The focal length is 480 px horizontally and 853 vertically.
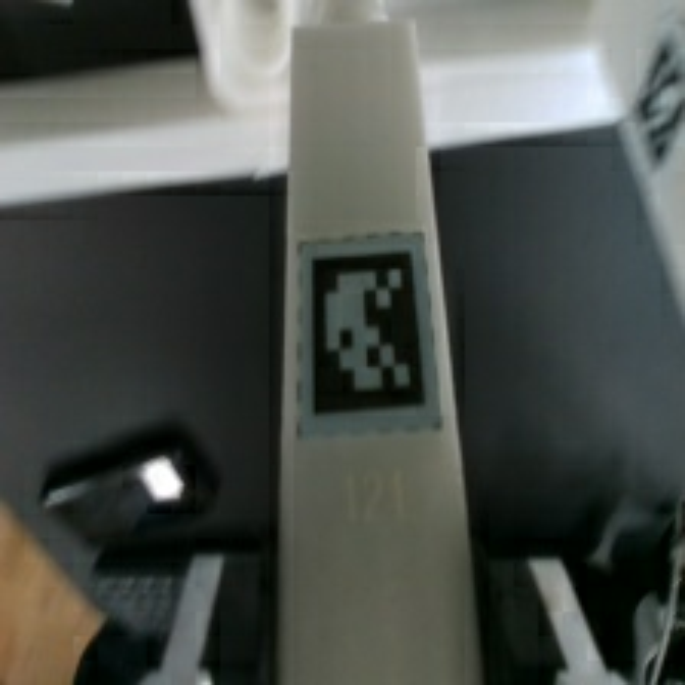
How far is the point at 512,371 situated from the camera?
0.367 meters

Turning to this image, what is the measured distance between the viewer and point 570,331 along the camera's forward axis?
0.350 metres

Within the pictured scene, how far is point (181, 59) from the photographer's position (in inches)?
9.49

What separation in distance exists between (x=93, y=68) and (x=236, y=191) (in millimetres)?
78

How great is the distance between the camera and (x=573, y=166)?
28.3 centimetres

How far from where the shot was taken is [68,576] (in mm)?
469

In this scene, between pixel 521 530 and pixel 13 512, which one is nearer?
pixel 13 512

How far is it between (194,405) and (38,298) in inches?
4.24

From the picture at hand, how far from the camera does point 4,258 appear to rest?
0.958ft

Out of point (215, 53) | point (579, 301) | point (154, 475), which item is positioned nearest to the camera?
point (215, 53)

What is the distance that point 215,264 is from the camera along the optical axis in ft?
0.989

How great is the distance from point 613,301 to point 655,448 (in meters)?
0.138

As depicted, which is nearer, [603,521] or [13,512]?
[13,512]

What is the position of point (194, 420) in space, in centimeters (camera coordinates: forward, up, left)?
(37.2, -3.6, 11.8)

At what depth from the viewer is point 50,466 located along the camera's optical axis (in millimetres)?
390

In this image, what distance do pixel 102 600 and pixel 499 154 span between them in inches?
17.89

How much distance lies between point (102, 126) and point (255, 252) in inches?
3.63

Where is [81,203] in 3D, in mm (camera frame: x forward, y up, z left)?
(277, 43, 152)

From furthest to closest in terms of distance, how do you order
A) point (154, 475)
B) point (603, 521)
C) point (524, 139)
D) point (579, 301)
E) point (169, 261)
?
point (603, 521) > point (154, 475) > point (579, 301) > point (169, 261) > point (524, 139)

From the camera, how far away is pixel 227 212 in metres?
0.284

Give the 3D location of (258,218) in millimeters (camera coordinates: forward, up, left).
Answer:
(286, 40, 53)

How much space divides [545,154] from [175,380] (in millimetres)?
261
